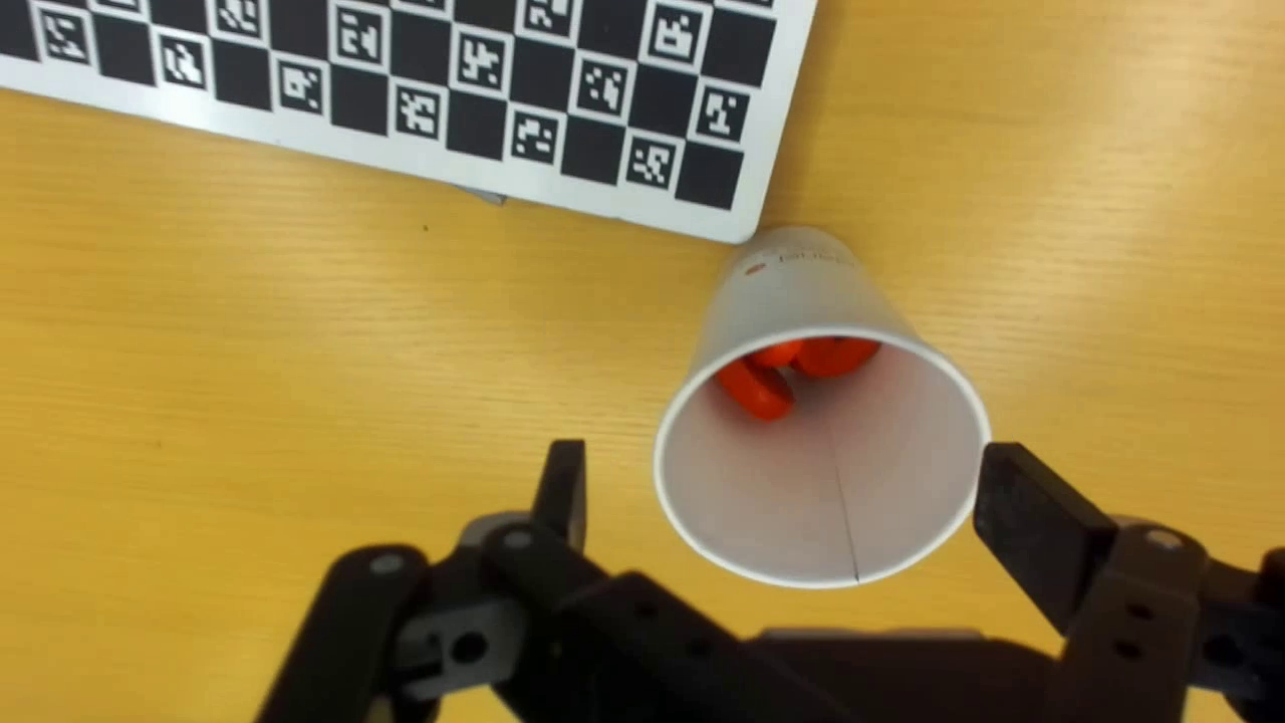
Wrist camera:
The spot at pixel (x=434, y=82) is 21 mm above the table.
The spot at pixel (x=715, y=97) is 19 mm above the table.
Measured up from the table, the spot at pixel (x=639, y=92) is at 20 mm.
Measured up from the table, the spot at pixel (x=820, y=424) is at 40 mm.
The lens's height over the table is 269 mm.
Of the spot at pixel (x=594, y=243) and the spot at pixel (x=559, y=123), the spot at pixel (x=559, y=123) is higher.
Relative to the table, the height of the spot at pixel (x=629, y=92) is 20 mm.
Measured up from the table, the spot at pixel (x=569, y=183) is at 22 mm.
